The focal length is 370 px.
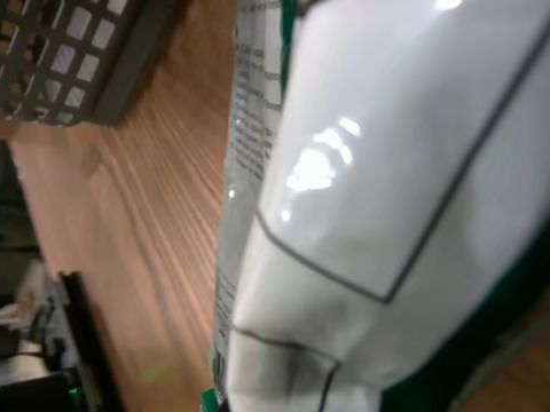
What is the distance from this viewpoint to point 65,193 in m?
0.500

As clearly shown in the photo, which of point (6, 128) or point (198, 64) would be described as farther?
point (6, 128)

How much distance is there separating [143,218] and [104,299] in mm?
103

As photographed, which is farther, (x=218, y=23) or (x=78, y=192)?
(x=78, y=192)

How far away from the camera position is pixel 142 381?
1.093 ft

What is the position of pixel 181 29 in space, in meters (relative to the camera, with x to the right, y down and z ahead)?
(-0.091, -0.174, 0.368)

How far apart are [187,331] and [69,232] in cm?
26.4

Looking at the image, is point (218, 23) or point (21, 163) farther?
point (21, 163)

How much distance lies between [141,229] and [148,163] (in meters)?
0.066

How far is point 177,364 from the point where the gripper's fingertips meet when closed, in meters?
0.245

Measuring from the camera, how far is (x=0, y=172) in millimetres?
1522

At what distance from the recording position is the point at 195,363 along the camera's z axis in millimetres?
291

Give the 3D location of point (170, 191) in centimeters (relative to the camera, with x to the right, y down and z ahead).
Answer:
(-9.5, -1.3, 34.4)

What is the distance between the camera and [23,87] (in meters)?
0.349

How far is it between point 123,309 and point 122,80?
23.7 centimetres

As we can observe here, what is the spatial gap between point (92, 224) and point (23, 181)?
27.5 cm

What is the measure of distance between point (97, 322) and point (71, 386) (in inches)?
2.66

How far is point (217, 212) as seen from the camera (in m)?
0.297

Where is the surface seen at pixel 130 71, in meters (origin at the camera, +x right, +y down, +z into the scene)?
(-0.154, -0.143, 0.403)

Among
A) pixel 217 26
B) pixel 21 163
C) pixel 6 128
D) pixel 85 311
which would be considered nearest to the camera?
pixel 217 26

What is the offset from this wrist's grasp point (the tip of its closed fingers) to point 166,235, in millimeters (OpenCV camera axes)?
(-102, -9, 243)

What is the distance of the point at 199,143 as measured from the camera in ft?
1.062

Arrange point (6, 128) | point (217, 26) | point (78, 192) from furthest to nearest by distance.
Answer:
1. point (6, 128)
2. point (78, 192)
3. point (217, 26)

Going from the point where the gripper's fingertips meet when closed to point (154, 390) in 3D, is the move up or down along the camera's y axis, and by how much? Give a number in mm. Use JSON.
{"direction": "down", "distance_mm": 122}

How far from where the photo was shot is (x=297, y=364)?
0.214 ft

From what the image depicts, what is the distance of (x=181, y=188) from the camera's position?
1.092 ft
